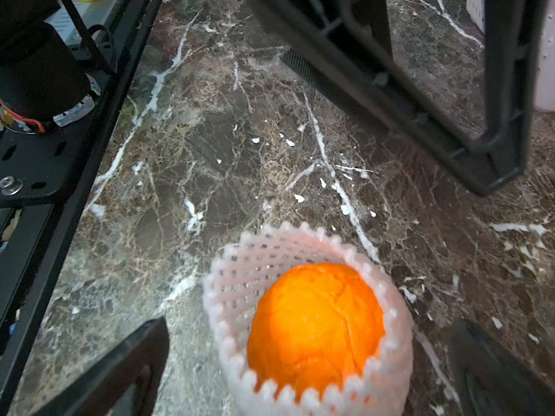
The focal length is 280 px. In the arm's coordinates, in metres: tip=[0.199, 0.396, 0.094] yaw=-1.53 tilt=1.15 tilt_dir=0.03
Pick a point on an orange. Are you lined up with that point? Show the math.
Orange: at (316, 327)
Going straight down, the gripper lands at: (306, 341)
Error right in the picture: about 0.003 m
Error up in the picture: about 0.004 m
Picture right, in the arm's axes = (cos(yaw), sin(yaw)) = (cos(-1.53), sin(-1.53)) = (0.041, -0.999)
Picture up, in the arm's axes = (-sin(yaw), cos(yaw)) = (0.999, 0.041)
Move = error right * picture right + error up * picture up = 0.003 * (0.041, -0.999) + 0.004 * (0.999, 0.041) = (0.004, -0.003) m
New position = tip + move = (0.199, 0.396) + (0.004, -0.003) = (0.203, 0.393) m
Length of the move = sqrt(0.004^2 + (-0.003)^2) = 0.005 m
Lined up (within 0.02 m)? 0.005 < 0.02, so yes
